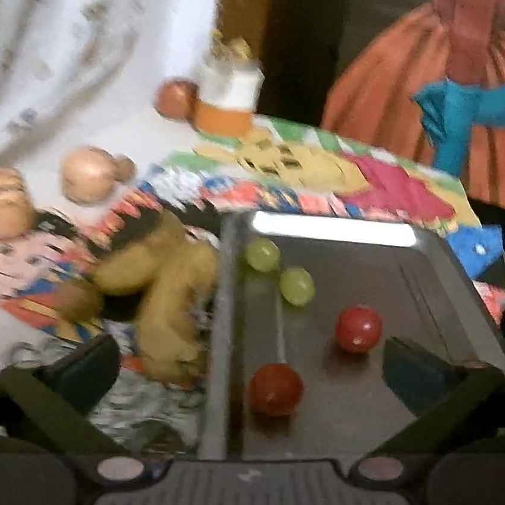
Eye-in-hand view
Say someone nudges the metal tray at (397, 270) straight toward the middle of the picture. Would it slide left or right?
Left.
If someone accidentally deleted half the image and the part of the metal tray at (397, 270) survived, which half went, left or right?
Left.
